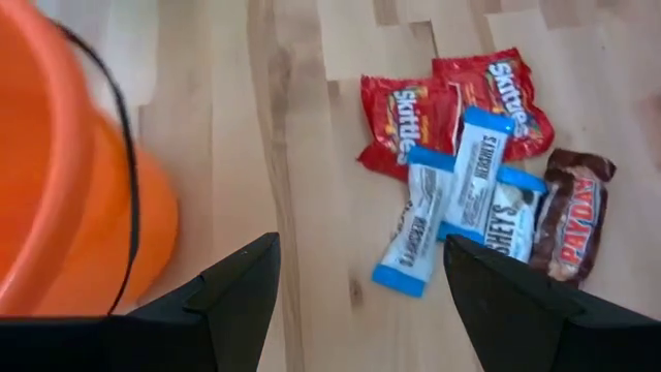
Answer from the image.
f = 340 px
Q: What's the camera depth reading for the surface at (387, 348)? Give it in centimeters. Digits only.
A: 20.9
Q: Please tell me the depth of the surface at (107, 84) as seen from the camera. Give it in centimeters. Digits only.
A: 26.1
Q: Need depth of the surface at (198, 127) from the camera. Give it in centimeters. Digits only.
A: 24.9
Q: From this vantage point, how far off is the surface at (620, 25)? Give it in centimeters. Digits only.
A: 25.7
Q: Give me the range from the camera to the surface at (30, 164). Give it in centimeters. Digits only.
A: 20.9
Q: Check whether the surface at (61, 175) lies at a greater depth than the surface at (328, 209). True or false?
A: False.
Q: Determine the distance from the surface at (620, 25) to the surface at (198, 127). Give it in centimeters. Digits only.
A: 33.3
